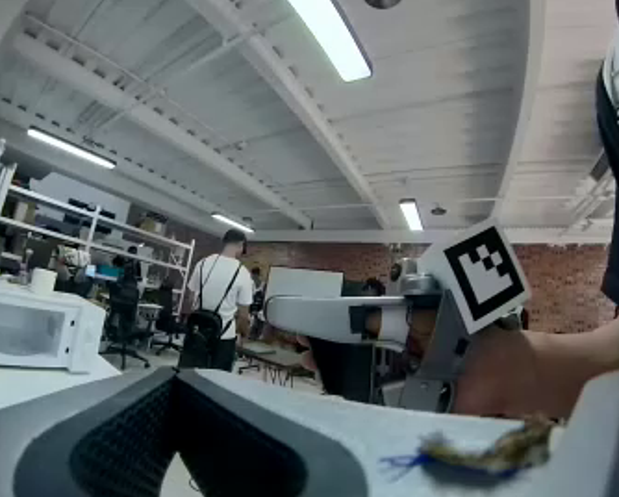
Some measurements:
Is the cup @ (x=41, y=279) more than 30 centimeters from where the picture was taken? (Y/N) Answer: Y.
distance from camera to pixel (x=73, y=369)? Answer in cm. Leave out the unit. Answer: 70
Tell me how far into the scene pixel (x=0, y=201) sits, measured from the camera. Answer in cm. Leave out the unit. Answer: 66
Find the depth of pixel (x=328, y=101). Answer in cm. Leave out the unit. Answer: 244
